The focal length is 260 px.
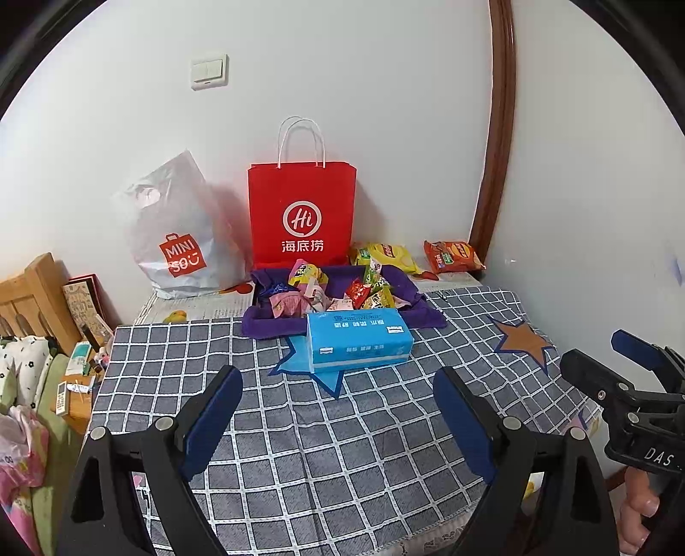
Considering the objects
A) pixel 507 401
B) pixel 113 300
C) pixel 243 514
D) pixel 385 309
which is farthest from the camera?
pixel 113 300

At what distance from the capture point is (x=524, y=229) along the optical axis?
23.43 inches

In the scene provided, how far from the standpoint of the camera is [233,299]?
21.40 inches

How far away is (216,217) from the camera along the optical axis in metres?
0.492

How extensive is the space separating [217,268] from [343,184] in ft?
1.073

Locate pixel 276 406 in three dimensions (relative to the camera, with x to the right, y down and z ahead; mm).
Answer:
(-82, 148, 327)

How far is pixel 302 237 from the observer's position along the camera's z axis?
57.5 centimetres

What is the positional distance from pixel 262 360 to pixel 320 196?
1.147 ft

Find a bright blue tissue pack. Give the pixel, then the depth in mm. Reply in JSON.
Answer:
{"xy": [359, 343], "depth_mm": 370}

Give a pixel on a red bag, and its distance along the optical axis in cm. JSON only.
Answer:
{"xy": [302, 213], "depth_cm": 54.4}

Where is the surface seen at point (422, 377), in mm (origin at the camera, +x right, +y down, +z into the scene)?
(134, 126, 386)

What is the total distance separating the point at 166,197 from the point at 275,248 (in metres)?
0.270

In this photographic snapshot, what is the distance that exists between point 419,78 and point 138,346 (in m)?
0.877

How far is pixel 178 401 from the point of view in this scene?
30.8 centimetres

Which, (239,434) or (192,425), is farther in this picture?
(239,434)

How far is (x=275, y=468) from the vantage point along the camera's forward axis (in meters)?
0.249

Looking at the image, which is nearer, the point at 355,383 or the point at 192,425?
the point at 192,425

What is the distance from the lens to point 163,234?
0.445 meters

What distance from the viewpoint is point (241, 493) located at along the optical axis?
21.7 centimetres
